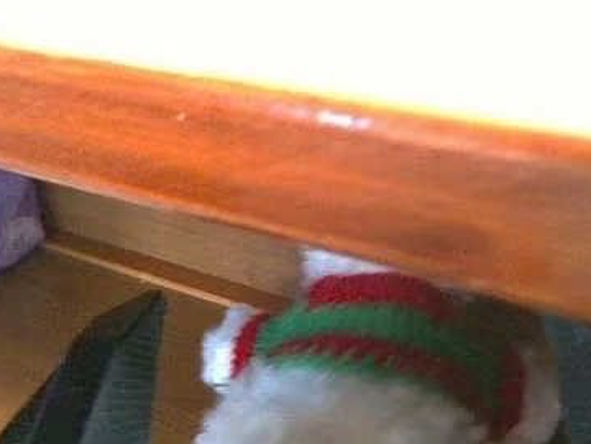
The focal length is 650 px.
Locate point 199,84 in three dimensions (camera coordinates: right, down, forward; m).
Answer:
(-0.010, -0.015, 0.072)

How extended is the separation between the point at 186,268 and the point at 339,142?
28.6 cm

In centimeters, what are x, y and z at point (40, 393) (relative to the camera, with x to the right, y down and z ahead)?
(-3.4, 2.3, 8.3)

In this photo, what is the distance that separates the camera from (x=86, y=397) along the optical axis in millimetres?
78

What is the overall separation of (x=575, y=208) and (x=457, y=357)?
0.106 m

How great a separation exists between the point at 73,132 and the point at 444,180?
0.046 m

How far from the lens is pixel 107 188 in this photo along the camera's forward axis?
8.4 centimetres

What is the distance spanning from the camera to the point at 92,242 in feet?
1.227

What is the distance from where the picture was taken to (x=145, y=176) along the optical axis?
0.264 ft

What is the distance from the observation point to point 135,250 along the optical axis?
0.364 meters

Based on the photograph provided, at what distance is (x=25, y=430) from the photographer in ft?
0.244

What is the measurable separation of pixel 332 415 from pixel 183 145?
0.097 meters

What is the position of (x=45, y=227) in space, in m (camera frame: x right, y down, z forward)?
(-0.149, 0.004, 0.387)

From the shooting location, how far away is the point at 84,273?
1.125 feet

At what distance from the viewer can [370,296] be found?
17.6 centimetres

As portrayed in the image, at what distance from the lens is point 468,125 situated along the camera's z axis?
0.211 ft

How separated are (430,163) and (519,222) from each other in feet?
0.036
